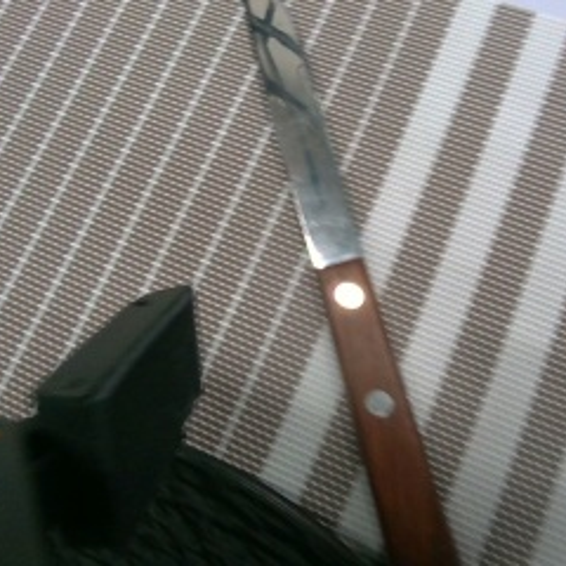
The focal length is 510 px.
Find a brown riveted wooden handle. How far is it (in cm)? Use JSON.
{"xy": [411, 520], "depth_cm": 11.7}
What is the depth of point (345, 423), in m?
0.130
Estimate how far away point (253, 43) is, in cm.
15.6
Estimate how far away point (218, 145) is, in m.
0.150
